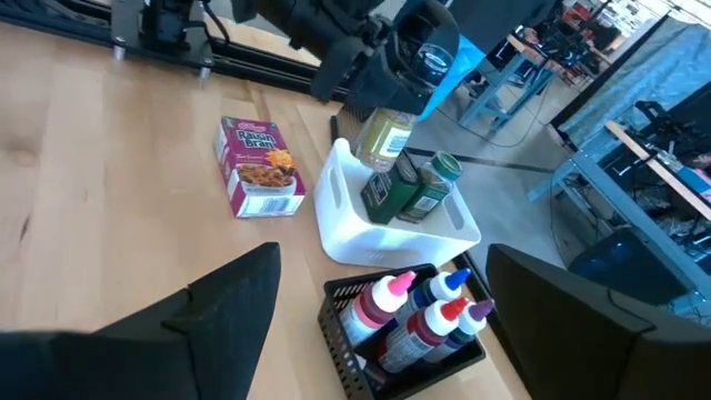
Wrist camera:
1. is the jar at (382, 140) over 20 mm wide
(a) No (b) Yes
b
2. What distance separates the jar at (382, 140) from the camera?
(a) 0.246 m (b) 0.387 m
b
